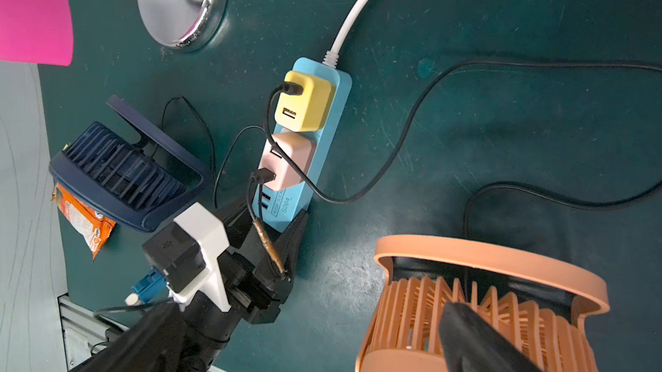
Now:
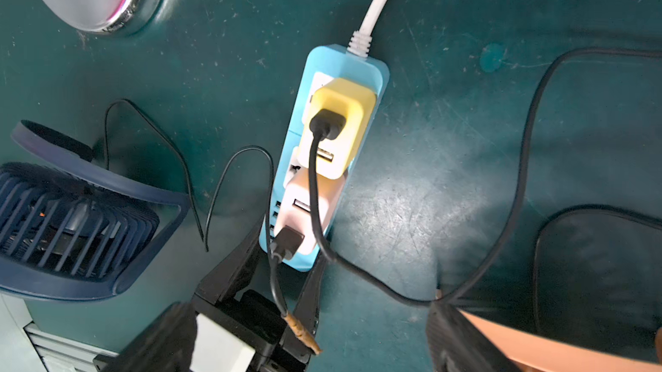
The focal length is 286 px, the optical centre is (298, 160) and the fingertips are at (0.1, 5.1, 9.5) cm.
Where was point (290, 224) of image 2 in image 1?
[267, 166]
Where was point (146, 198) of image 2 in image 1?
[181, 159]
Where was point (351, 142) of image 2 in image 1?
[307, 105]
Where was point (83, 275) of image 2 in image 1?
[126, 202]
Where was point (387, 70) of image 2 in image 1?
[349, 75]
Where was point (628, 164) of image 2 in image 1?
[526, 148]
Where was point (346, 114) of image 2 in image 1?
[304, 85]
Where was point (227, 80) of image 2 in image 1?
[250, 83]
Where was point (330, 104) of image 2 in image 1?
[294, 79]
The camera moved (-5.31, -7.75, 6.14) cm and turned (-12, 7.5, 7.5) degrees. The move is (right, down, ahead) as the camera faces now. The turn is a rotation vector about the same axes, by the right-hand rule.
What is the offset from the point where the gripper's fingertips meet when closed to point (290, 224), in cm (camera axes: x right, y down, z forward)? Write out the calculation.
Match in image 1: (267, 166)
Lens distortion: small
Without the rotation = (267, 166) rotated by (12, -7.5, -7.5) degrees = (225, 112)
Disparity in y = 112 - 224 = -112 px
Pixels from centre = 112 - 160 = -48 px
Depth = (focal length × move down - pixels from centre × move ahead) / disparity = (286 × (-7.75) - (-48) × 6.14) / (-112) = (-2216.5 - (-294.72)) / (-112) = -1921.78 / (-112) = 17.2 cm
Right of the camera ≈ -0.5 cm
Down from the camera ≈ 3.6 cm
From the fingertips = (right, down, depth) - fingertips = (-0.5, 3.6, 17.2) - (0.1, 5.1, 9.5) = (-0.6, -1.5, 7.7) cm
Would closing now pinch that exact spot? no
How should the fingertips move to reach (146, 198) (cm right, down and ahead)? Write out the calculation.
Match in image 1: (181, 159)
Lens distortion: small
Without the rotation = (181, 159) rotated by (12, -7.5, -7.5) degrees = (129, 116)
Disparity in y = 116 - 198 = -82 px
Pixels from centre = 116 - 160 = -44 px
Depth = (focal length × move down - pixels from centre × move ahead) / disparity = (286 × (-7.75) - (-44) × 6.14) / (-82) = (-2216.5 - (-270.16)) / (-82) = -1946.34 / (-82) = 23.7 cm
Right of the camera ≈ -12.6 cm
Down from the camera ≈ 2.9 cm
From the fingertips = (right, down, depth) - fingertips = (-12.6, 2.9, 23.7) - (0.1, 5.1, 9.5) = (-12.7, -2.2, 14.2) cm
Would closing now pinch that exact spot? no
